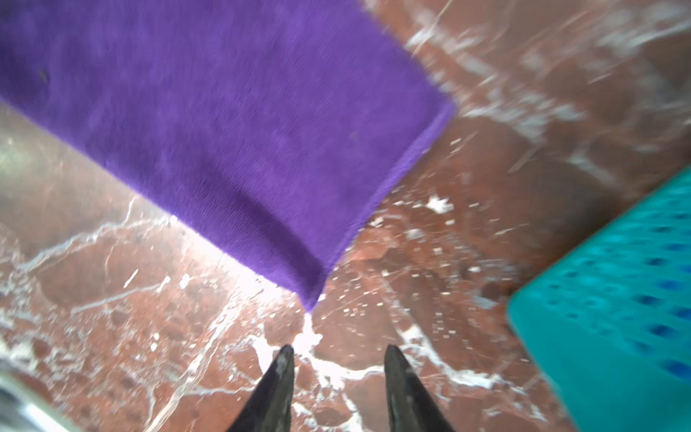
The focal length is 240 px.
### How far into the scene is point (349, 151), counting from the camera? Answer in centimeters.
~14.1 centimeters

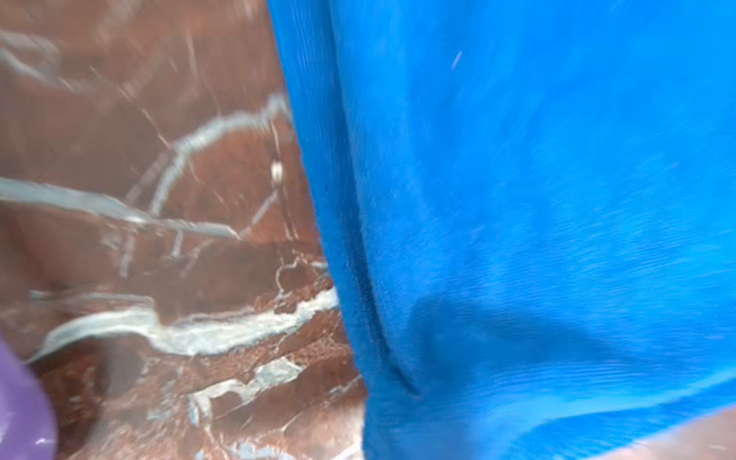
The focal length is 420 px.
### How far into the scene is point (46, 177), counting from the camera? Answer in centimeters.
~13.1 centimeters

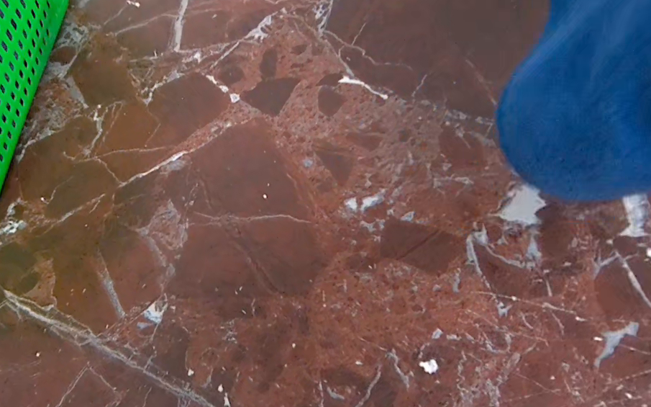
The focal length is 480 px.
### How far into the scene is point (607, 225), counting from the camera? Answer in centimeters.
~23.7 centimeters

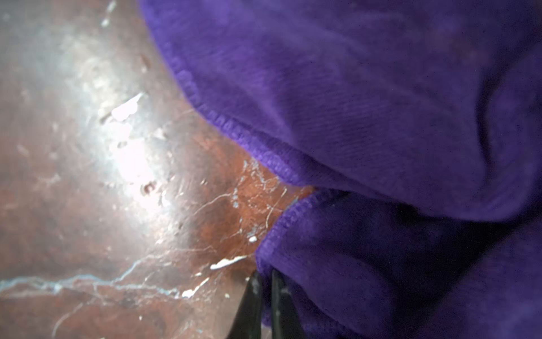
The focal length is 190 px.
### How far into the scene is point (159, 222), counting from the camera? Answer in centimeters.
~8.3 centimeters

